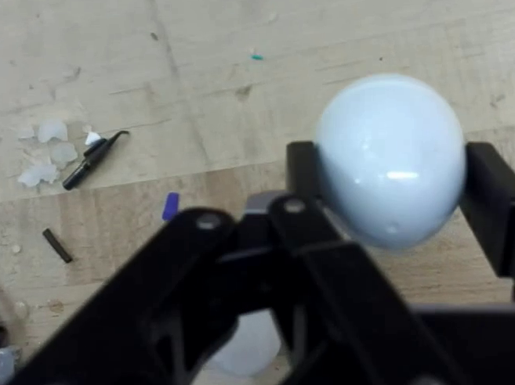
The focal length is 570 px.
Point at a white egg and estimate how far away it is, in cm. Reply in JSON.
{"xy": [394, 159], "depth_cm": 15.1}
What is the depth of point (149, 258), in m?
0.10
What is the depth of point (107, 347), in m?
0.08
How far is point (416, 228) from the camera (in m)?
0.15
